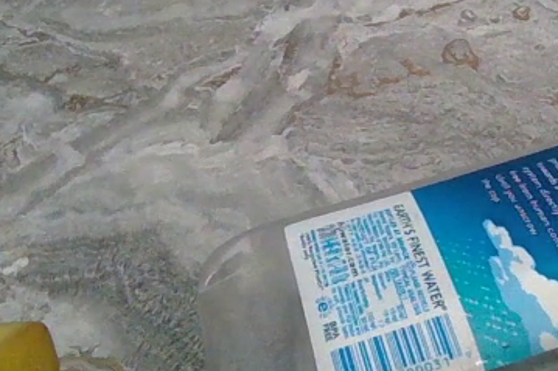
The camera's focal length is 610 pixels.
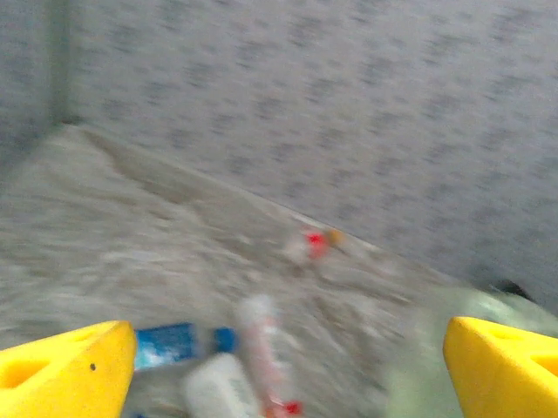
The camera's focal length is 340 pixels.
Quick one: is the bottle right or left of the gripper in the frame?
left

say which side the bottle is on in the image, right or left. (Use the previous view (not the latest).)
right

